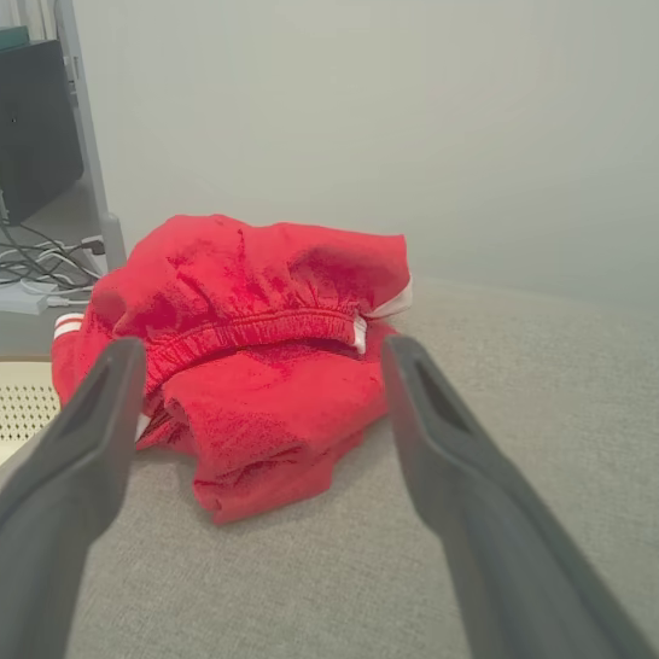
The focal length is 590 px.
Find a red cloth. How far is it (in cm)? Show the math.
Location: (252, 302)
Endpoints: (208, 509), (243, 223)
Size in pixels = √((243 - 208)² + (509 - 223)²) = 288 px
Real size ≈ 15.0 cm
Distance = focal length · real size / size in pixels = 590 · 15.0 / 288 = 30.7 cm
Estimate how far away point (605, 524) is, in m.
0.271
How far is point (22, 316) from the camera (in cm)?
108.3
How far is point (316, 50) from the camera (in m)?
0.742
